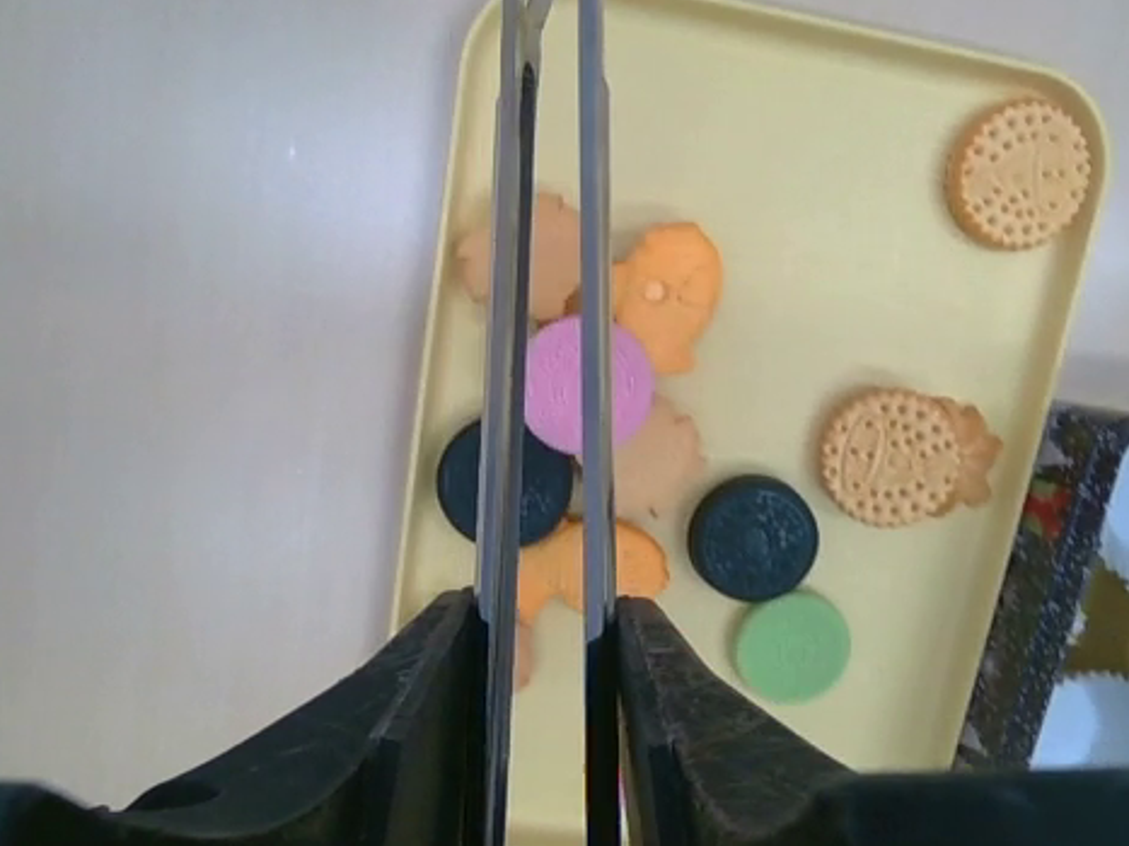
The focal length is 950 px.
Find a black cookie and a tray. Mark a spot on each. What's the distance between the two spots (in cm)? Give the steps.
Black cookie: at (753, 540), depth ≈ 33.5 cm
Tray: at (789, 131), depth ≈ 31.4 cm
Offset across the image ≈ 13.7 cm
Depth offset = 33.5 - 31.4 = 2.1 cm
Total distance = √(offset across the image² + depth offset²) = √(13.7² + 2.1²) = 13.9 cm
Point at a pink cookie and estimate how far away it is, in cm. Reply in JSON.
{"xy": [554, 383], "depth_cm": 30.8}
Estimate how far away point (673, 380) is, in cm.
33.0
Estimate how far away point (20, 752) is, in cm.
34.2
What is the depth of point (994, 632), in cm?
35.0
